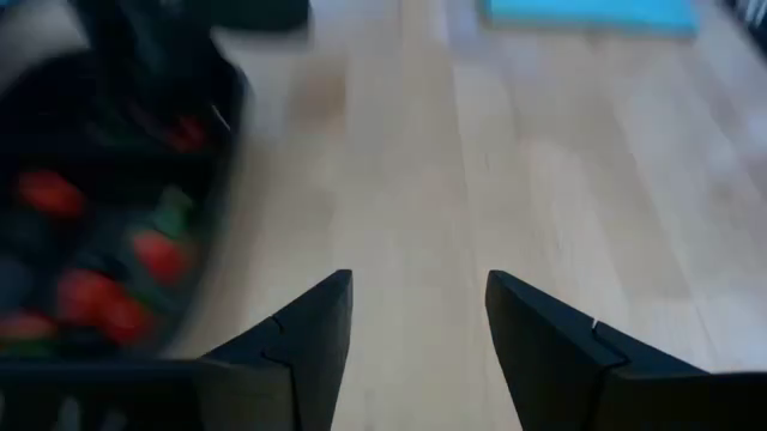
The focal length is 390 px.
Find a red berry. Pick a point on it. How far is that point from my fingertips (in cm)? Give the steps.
Where the fingertips would meet: at (422, 286), depth: about 11.0 cm
Red berry: at (158, 250), depth: about 20.3 cm
Ahead = object depth - fingertip depth = 20.3 - 11.0 = 9.3 cm
Right of the fingertips: about -13.0 cm
Down from the fingertips: about -0.2 cm
Straight-line distance = sqrt(ahead^2 + right^2 + down^2) = sqrt(9.3^2 + (-13.0)^2 + (-0.2)^2) = 16.0 cm
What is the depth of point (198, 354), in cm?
20.2
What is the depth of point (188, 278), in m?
0.206
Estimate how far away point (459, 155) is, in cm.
28.5
